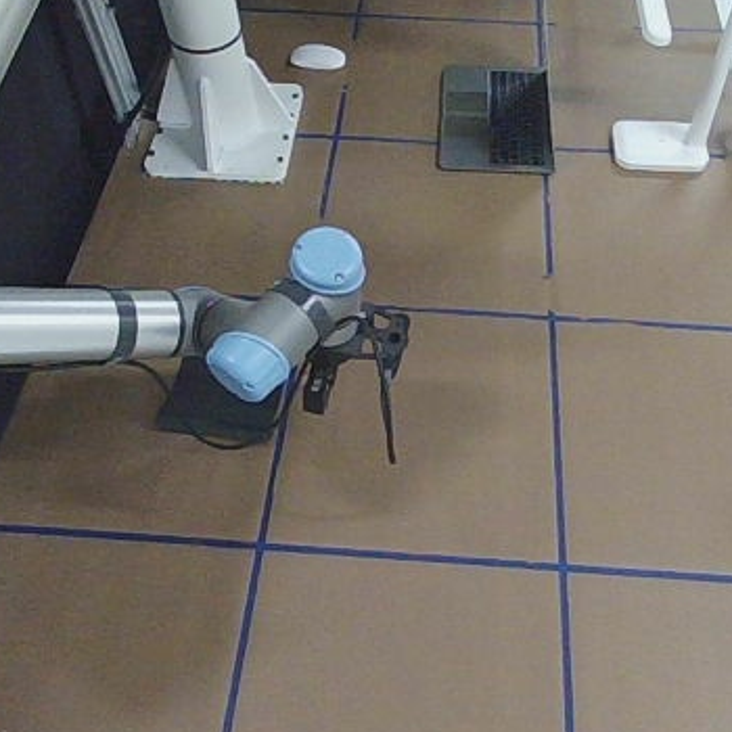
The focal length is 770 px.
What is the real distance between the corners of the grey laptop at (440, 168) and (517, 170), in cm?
14.4
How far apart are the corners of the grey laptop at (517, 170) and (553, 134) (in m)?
0.119
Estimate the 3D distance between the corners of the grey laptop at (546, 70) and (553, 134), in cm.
16.3
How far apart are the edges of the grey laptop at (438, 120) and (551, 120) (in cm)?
21.9
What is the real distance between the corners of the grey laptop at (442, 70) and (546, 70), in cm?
21.1
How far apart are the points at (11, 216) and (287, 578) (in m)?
0.763
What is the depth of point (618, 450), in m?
1.105
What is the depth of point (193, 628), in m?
0.963
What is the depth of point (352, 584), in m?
0.994
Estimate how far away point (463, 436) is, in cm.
111.7
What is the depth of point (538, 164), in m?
1.441
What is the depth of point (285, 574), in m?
1.003
